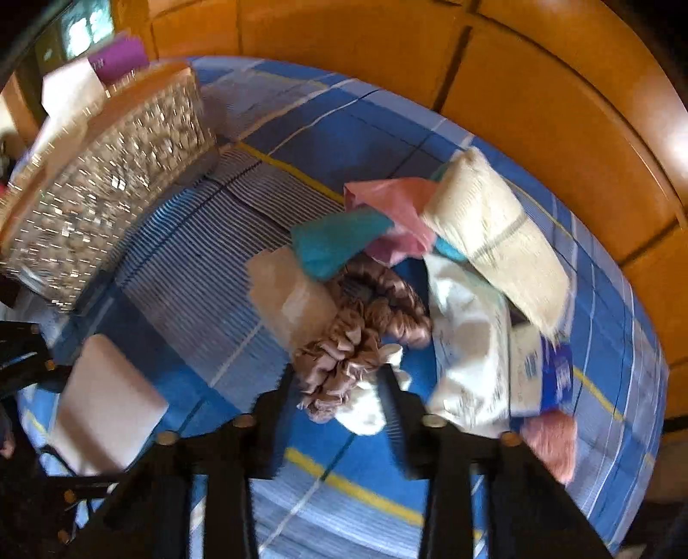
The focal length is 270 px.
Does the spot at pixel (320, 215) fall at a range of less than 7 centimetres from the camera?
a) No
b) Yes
a)

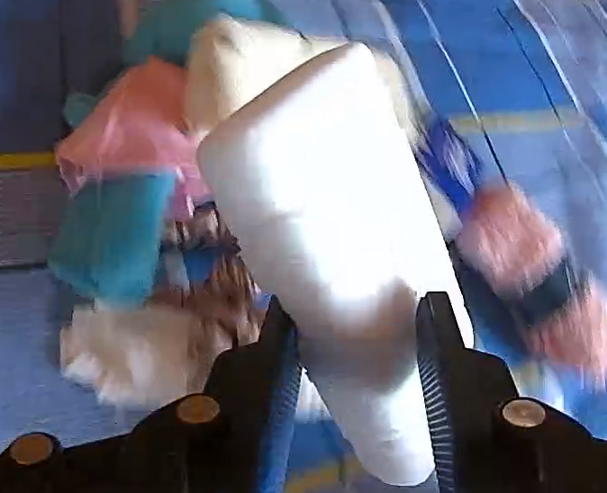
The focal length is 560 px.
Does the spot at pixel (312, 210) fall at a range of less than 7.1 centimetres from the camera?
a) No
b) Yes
a)

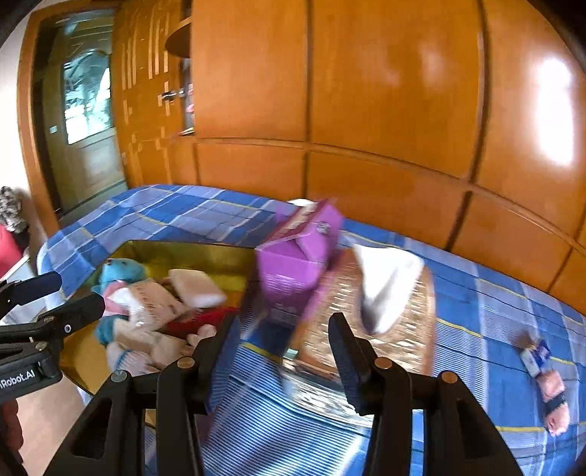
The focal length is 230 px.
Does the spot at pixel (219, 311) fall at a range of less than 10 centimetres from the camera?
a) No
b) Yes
a)

